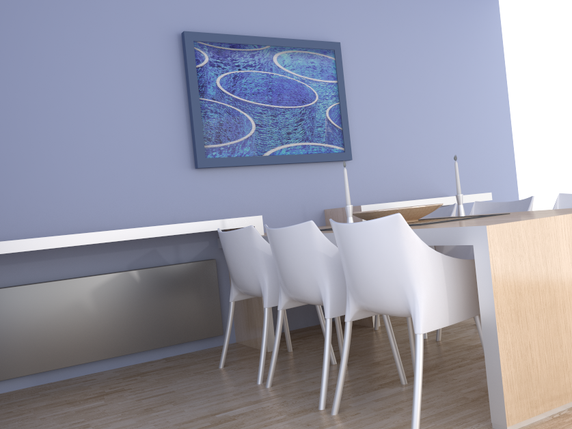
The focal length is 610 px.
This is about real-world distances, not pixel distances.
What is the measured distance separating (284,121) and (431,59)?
1.65 m

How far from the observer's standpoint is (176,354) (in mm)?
3919

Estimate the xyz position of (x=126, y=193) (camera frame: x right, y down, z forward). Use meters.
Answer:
(-1.00, -0.13, 3.82)

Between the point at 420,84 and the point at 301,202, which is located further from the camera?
the point at 420,84

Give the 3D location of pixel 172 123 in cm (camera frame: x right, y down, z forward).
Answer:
(-74, -59, 399)

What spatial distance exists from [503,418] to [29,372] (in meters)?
2.57

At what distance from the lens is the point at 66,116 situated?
3.66 m

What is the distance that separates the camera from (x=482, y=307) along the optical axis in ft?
6.94

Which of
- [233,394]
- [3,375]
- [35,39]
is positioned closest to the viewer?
[233,394]

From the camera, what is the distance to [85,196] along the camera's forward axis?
3.69 meters

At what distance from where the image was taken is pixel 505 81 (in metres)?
5.61

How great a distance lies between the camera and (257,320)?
381 cm

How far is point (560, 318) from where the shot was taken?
7.33ft

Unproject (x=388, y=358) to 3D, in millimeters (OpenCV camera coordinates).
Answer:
(552, 777, 3246)

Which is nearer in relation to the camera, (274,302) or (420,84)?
(274,302)

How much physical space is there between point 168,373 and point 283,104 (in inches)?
79.0

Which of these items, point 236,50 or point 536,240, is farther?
point 236,50

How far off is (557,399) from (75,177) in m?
2.84

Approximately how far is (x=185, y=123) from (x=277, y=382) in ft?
6.13

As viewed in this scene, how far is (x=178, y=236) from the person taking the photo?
3.97m

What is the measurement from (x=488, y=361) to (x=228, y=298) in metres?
2.29

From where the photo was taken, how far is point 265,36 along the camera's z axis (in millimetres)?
4369

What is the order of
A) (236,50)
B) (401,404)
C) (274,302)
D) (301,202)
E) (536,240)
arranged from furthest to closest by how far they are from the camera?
(301,202) > (236,50) > (274,302) > (401,404) > (536,240)
